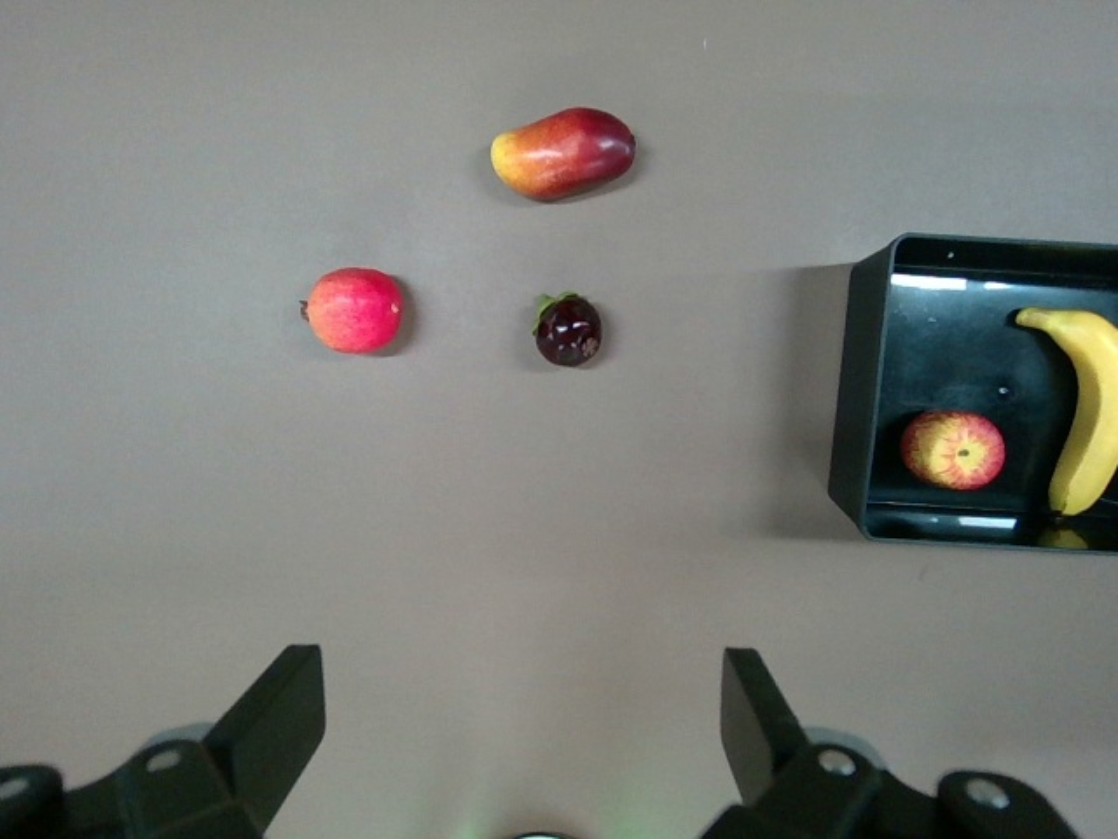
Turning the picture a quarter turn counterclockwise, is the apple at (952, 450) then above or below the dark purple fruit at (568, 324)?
above

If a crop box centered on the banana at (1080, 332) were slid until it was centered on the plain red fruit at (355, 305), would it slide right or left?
left

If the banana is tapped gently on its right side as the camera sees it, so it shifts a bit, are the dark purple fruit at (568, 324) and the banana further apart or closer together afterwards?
closer together

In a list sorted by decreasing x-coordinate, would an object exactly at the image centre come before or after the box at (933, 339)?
after

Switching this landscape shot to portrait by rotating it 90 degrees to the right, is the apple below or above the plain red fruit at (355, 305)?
below

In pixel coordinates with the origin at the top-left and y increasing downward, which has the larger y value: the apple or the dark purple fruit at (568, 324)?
the apple

